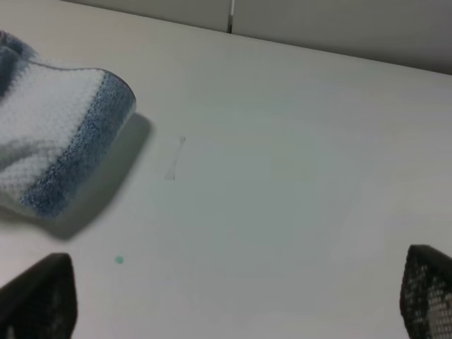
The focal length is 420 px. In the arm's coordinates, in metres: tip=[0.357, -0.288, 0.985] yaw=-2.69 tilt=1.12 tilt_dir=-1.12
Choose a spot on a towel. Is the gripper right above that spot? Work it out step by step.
Towel: at (63, 114)
Going straight down, the gripper lands: below the picture
Error right in the picture ≈ -0.162 m
Error up in the picture ≈ 0.267 m
Picture right, in the arm's axes = (cos(yaw), sin(yaw)) = (cos(-2.69), sin(-2.69)) = (-0.900, -0.436)
Picture up, in the arm's axes = (-sin(yaw), cos(yaw)) = (0.436, -0.900)
Move = error right × picture right + error up × picture up = -0.162 × (-0.900, -0.436) + 0.267 × (0.436, -0.900) = (0.262, -0.170) m
Target = tip + move = (0.357, -0.288) + (0.262, -0.170) = (0.619, -0.458) m
Length of the move = √(0.262² + (-0.170)²) = 0.312 m
Lined up (within 0.02 m)? 0.312 ≥ 0.02, so no
